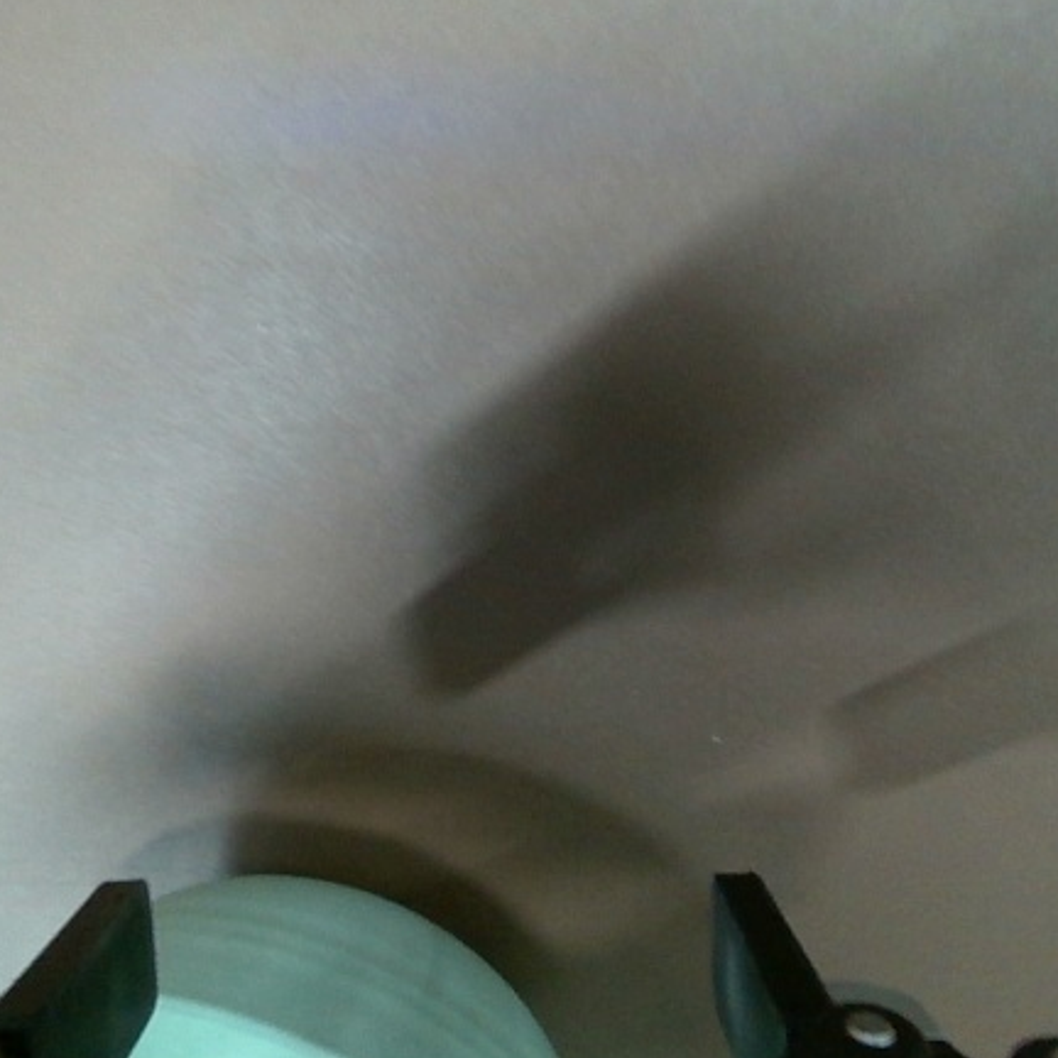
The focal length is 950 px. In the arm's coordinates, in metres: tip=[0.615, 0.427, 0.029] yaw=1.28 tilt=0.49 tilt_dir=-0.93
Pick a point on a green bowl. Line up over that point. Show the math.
Green bowl: pixel (322, 1005)
Going straight down, the gripper lands at: (488, 770)
Error right in the picture ≈ -0.016 m
Error up in the picture ≈ -0.016 m
Picture right, in the arm's axes = (cos(yaw), sin(yaw)) = (cos(1.28), sin(1.28)) = (0.287, 0.958)
Picture up, in the arm's axes = (-sin(yaw), cos(yaw)) = (-0.958, 0.287)
Move = error right · picture right + error up · picture up = -0.016 · (0.287, 0.958) + (-0.016) · (-0.958, 0.287) = (0.011, -0.020) m
Goal = tip + move = (0.615, 0.427) + (0.011, -0.020) = (0.626, 0.407) m
Distance to move = √(0.011² + (-0.020)²) = 0.023 m
Lined up before moving (within 0.02 m)? 0.023 ≥ 0.02, so no
